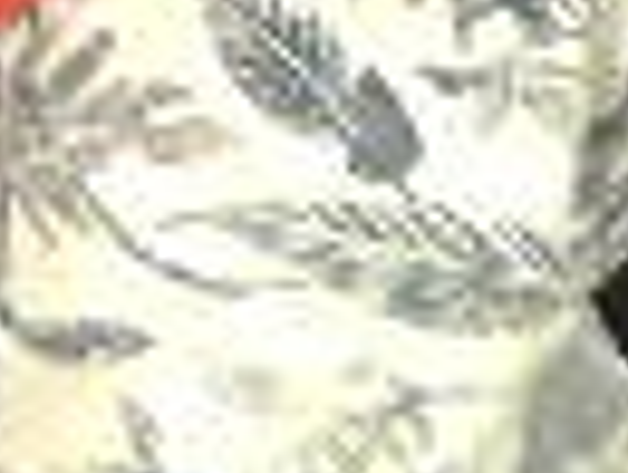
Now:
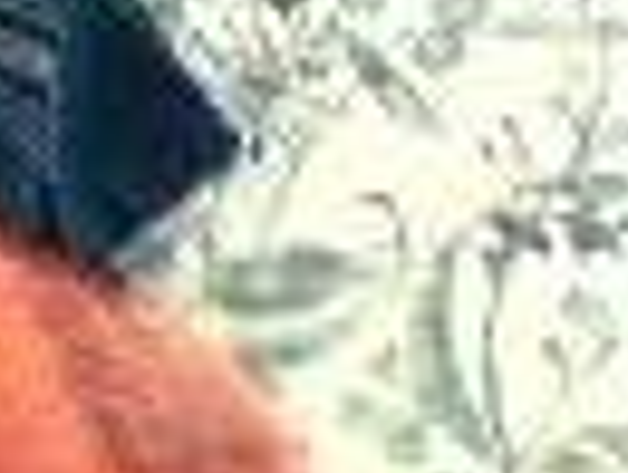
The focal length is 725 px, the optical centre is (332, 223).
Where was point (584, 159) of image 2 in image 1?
out of view
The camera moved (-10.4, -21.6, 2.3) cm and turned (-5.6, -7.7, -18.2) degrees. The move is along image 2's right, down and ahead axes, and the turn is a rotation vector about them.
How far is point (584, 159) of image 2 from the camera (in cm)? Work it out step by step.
Same point in image 1: out of view, so can't triangulate
Estimated depth ≈ 25.0 cm
